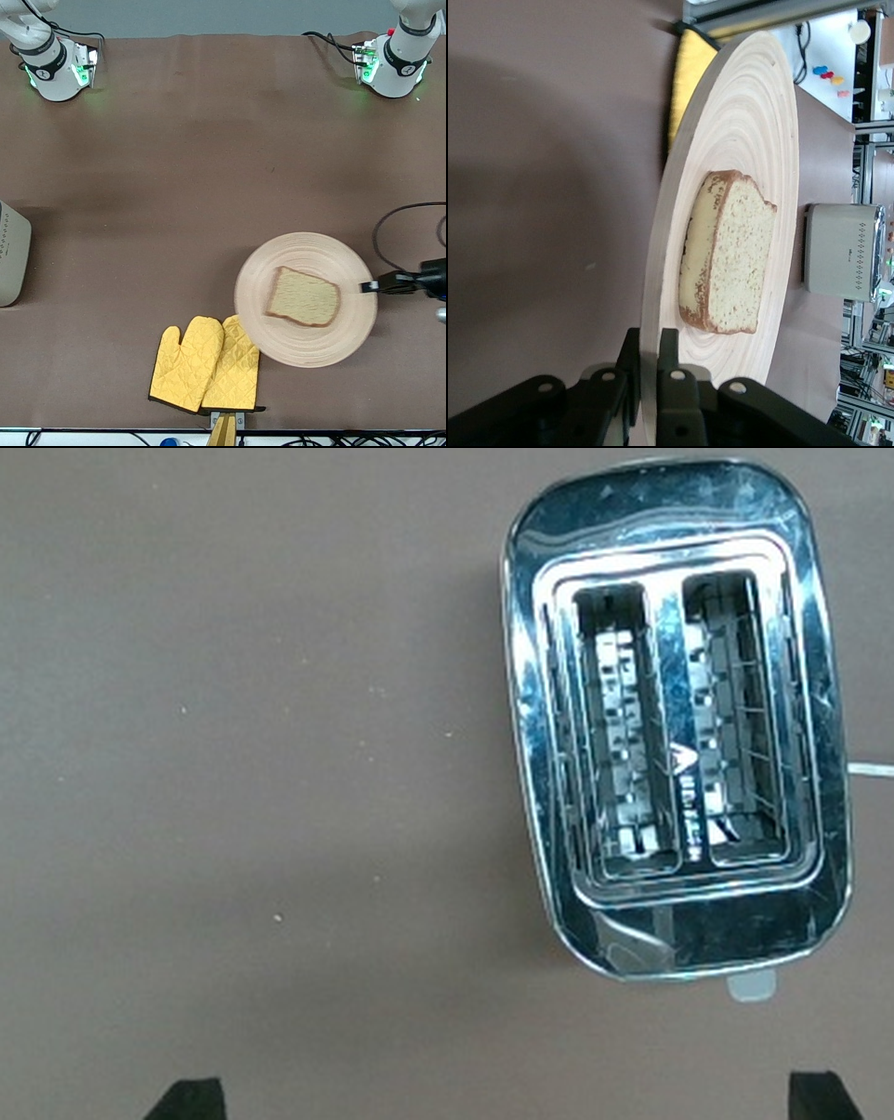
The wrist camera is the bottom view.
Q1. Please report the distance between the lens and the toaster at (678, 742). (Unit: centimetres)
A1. 44.4

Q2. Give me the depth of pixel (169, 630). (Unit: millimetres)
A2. 669

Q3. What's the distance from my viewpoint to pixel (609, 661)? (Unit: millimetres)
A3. 552

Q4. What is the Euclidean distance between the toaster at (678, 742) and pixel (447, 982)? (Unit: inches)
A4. 11.5

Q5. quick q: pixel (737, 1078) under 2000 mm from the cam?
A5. yes

